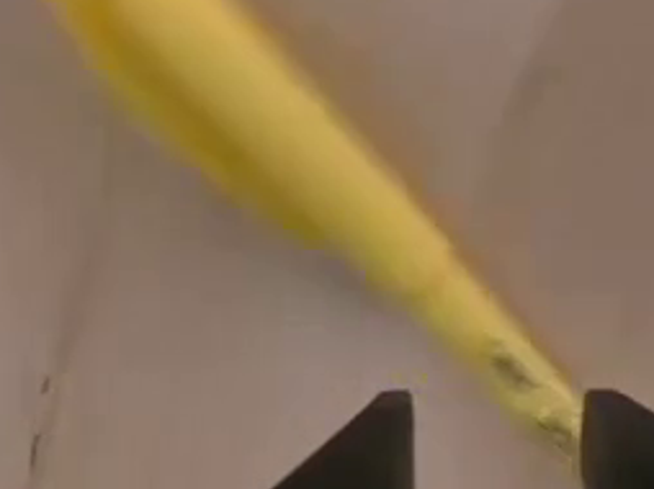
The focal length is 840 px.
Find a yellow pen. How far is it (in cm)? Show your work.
Location: (266, 122)
Endpoints: (250, 208), (343, 119)
Size in the image = √((343 - 250)² + (208 - 119)²) = 129 px
Real size ≈ 1.5 cm
Depth = focal length · real size / size in the image = 840 · 1.5 / 129 = 9.8 cm
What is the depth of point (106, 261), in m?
0.10
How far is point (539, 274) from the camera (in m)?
0.11
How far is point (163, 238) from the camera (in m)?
0.10
